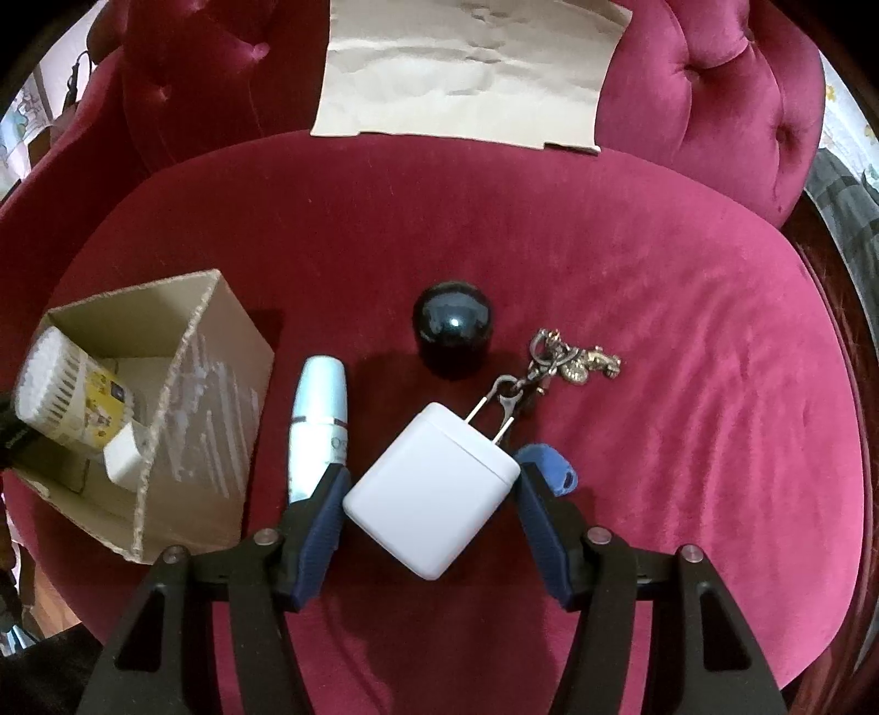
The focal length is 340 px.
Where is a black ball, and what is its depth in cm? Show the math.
Pixel: (453, 326)
Edges: (415, 339), (492, 320)
Size in the image = √((492 − 415)² + (339 − 320)²) = 79 px
Real size ≈ 3.4 cm
Depth = focal length × real size / size in the image = 340 × 3.4 / 79 = 14.6 cm
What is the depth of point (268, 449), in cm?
15.2
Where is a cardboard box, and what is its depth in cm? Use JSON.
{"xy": [209, 416], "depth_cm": 11.2}
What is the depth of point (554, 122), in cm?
26.3
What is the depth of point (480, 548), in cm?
13.5
